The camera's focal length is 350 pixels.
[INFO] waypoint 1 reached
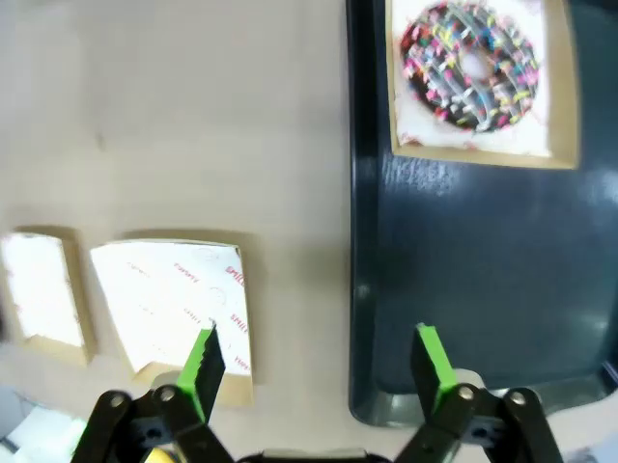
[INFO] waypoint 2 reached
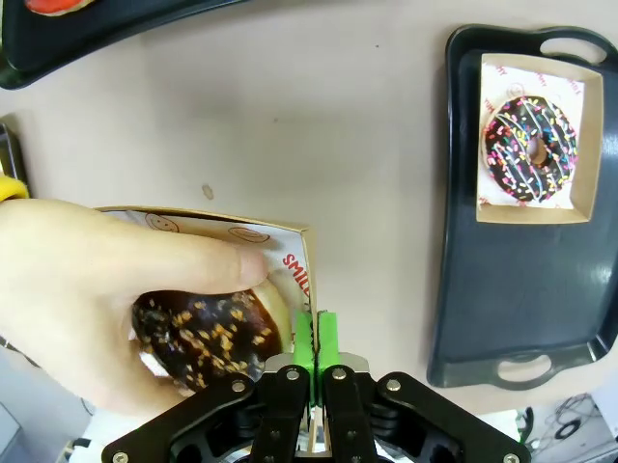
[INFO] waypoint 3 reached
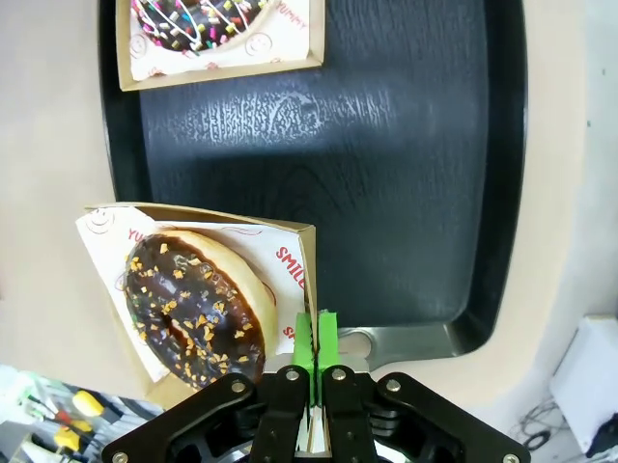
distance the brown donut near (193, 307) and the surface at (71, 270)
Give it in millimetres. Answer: About 243 mm.
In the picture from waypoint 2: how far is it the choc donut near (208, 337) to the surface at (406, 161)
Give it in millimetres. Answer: About 236 mm.
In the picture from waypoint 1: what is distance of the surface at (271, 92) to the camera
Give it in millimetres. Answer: About 242 mm.
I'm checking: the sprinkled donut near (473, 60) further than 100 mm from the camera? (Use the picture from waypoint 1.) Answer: Yes.
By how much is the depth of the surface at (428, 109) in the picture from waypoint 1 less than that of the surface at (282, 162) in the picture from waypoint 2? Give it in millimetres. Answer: 122 mm.
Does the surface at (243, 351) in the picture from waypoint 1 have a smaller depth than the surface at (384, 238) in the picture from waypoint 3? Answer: No.
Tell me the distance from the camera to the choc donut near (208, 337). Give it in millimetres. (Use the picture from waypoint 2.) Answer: About 146 mm.
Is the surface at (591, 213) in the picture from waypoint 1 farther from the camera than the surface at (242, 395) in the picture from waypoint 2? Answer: Yes.
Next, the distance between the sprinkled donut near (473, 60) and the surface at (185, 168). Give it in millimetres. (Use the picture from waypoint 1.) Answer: About 223 mm.
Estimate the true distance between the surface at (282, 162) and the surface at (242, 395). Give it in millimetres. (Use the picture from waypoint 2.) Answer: About 252 mm.
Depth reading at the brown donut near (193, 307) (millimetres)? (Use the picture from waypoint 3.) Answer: About 140 mm.
